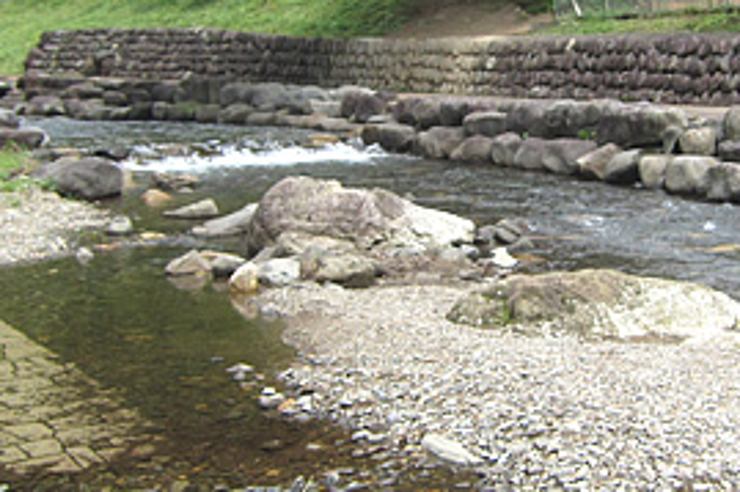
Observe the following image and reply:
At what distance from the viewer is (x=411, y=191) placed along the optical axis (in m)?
20.4

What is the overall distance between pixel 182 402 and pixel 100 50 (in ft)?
126

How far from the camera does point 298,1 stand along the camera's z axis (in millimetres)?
43736

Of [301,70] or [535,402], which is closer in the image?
[535,402]

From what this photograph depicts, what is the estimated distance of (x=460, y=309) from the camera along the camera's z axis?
10.7 meters

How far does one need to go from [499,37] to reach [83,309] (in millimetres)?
20516

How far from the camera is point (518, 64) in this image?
2882 centimetres

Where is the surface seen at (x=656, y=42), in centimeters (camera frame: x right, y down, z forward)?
(591, -420, 2483)

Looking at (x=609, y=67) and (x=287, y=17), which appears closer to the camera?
(x=609, y=67)

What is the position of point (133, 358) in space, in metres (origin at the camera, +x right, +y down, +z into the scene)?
(-1.91, 0.90, 10.28)

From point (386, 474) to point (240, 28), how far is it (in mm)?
36898

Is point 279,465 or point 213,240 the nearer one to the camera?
point 279,465

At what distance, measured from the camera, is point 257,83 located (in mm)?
36189

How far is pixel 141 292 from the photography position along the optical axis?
12.9m

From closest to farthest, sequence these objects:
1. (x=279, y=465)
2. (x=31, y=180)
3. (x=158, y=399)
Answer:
1. (x=279, y=465)
2. (x=158, y=399)
3. (x=31, y=180)

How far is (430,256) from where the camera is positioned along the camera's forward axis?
1411 centimetres

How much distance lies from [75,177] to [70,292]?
7.60 meters

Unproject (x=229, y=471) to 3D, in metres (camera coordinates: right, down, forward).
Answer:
(-0.83, 1.34, 7.58)

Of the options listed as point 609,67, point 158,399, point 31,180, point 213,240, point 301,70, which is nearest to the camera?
point 158,399

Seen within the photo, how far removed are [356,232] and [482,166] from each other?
9.34 m

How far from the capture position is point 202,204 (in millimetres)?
18477

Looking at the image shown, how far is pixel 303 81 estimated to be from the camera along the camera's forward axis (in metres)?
37.4

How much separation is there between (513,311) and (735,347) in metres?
1.95
